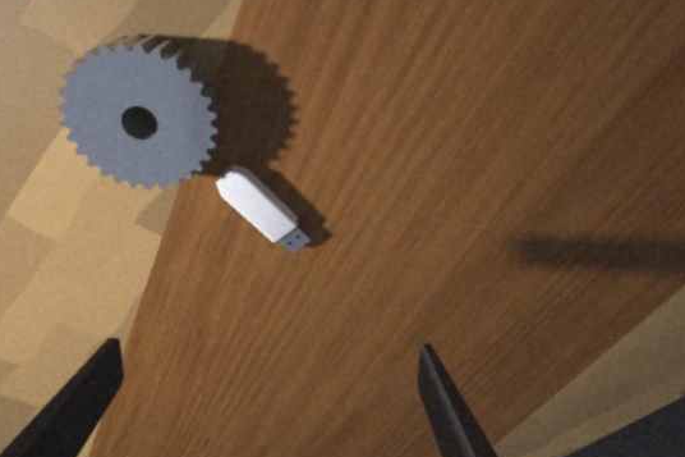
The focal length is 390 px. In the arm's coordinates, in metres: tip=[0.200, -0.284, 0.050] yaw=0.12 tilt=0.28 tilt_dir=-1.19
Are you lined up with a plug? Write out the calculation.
Plug: pixel (261, 208)
Where the gripper would land: (272, 211)
Gap right in the picture ≈ -0.005 m
Gap up in the picture ≈ 0.003 m
Picture right, in the arm's axes = (cos(yaw), sin(yaw)) = (cos(0.12), sin(0.12)) = (0.993, 0.120)
Picture up, in the arm's axes = (-sin(yaw), cos(yaw)) = (-0.120, 0.993)
Move = gap right × picture right + gap up × picture up = -0.005 × (0.993, 0.120) + 0.003 × (-0.120, 0.993) = (-0.005, 0.002) m
New position = tip + move = (0.200, -0.284) + (-0.005, 0.002) = (0.195, -0.282) m
Distance to move = √((-0.005)² + 0.002²) = 0.005 m
Lined up (within 0.02 m)? 0.005 < 0.02, so yes
